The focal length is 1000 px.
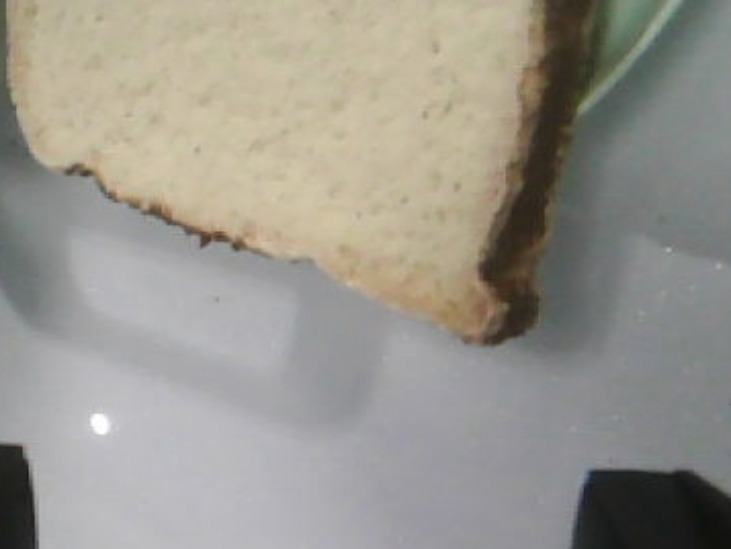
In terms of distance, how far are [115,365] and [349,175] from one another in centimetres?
15.8

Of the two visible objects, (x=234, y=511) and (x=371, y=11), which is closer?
(x=371, y=11)

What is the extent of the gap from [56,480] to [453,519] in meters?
0.17

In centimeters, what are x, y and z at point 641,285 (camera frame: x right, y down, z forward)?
(5.2, 0.2, 19.4)

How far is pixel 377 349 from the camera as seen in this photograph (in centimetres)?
24.1

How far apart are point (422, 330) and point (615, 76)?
7.8 centimetres

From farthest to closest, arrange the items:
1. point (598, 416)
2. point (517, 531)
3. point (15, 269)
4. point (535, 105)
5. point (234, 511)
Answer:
1. point (15, 269)
2. point (234, 511)
3. point (517, 531)
4. point (598, 416)
5. point (535, 105)

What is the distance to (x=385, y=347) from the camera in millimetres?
240

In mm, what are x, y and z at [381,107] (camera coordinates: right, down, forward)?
(3, -28, 173)

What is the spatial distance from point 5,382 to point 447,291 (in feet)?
0.77

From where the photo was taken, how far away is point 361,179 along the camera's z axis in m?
0.18

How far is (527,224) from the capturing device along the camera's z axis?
165 millimetres

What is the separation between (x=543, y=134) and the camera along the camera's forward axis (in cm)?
15.9

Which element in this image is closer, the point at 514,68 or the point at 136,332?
the point at 514,68

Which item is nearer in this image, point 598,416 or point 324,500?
point 598,416

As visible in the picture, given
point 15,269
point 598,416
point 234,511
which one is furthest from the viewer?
point 15,269

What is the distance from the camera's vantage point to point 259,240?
0.20 metres

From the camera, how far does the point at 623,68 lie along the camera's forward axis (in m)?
0.17

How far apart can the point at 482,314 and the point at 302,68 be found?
0.179ft

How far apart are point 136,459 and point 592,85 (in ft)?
0.67

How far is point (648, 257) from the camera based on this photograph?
191 mm

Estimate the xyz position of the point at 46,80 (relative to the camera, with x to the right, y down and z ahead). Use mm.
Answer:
(-70, -43, 219)

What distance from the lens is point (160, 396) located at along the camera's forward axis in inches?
11.87
